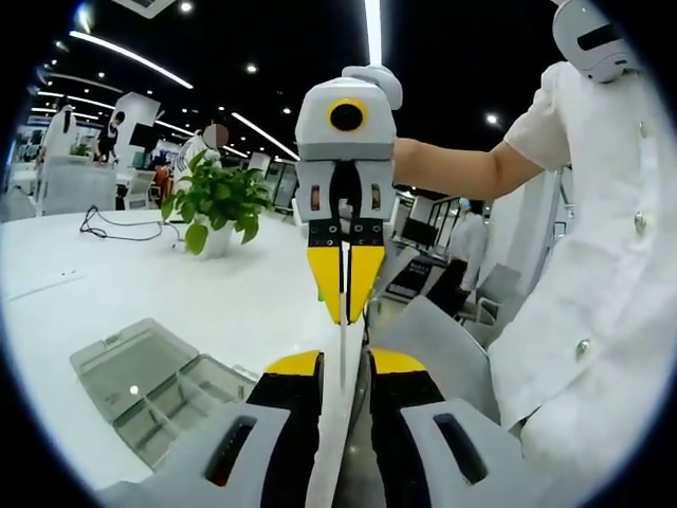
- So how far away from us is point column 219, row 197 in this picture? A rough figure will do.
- 21 in
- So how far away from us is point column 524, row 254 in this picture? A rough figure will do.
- 62 in
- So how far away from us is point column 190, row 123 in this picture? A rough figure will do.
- 153 in
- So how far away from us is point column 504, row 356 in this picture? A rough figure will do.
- 6 in
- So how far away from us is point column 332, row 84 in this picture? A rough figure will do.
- 5 in
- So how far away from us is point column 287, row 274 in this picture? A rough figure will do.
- 28 in
